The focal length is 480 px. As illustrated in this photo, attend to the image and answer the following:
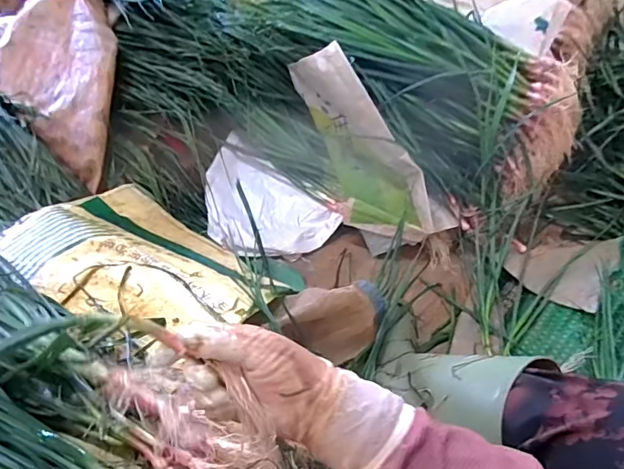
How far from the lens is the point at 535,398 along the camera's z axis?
1.472 ft

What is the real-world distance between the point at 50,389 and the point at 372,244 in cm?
61.8

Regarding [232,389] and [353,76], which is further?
[353,76]

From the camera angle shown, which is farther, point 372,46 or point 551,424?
point 372,46

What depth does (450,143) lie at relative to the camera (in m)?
0.860

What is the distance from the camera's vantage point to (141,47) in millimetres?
960

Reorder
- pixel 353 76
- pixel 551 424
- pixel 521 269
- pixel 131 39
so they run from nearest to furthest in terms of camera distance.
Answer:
pixel 551 424, pixel 353 76, pixel 521 269, pixel 131 39

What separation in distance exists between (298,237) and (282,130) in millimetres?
215

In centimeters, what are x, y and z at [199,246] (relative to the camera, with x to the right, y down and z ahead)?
(-20.2, 2.5, 84.9)

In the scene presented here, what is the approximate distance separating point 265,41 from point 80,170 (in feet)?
1.369

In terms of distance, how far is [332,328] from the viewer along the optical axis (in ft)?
2.255

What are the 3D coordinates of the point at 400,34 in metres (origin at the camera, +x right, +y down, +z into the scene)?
(0.144, -0.324, 0.850)

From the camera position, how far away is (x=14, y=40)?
1.044m

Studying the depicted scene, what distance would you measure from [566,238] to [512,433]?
61.1 cm

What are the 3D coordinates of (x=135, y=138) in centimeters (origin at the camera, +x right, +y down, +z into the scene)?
(-34.6, -18.0, 94.5)

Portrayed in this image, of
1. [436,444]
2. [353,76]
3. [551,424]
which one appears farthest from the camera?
[353,76]

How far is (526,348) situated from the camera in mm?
778

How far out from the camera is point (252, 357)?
0.289 meters

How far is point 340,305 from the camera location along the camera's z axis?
670mm

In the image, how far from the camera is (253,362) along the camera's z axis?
0.945ft

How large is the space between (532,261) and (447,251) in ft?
0.489

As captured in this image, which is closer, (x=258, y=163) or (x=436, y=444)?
(x=436, y=444)

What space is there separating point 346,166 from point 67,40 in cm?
60.6
